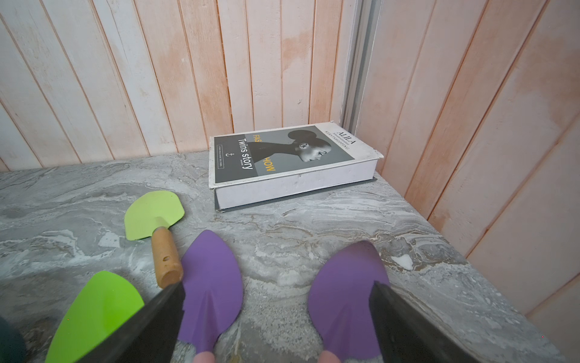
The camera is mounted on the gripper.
Taken left-right from the claw, the purple pointed shovel at 210,282 is located 7.1 cm to the left.
The lateral offset of the thick white book at 283,157 from the gripper fingertips is 0.5 cm to the right.
The approach-axis offset between the TCP and the thick white book at 283,157 is 25.4 cm.
